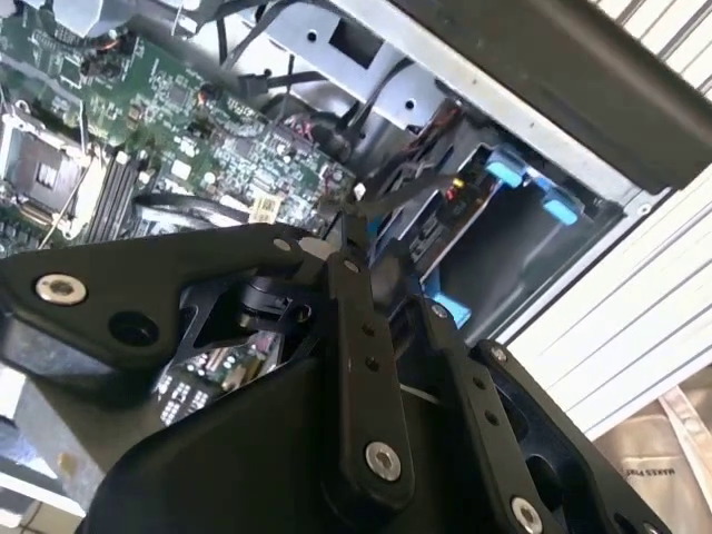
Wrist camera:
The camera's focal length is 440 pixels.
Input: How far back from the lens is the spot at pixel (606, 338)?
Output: 41.7 centimeters
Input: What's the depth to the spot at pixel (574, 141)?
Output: 17.0 centimeters
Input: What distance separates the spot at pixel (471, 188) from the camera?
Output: 19.0 centimeters
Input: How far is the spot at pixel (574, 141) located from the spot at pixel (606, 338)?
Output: 31.5 centimeters
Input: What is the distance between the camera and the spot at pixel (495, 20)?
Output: 15.2 centimeters
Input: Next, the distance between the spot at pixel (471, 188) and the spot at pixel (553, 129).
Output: 3.9 centimeters
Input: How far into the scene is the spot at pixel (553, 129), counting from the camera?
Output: 16.8 centimeters
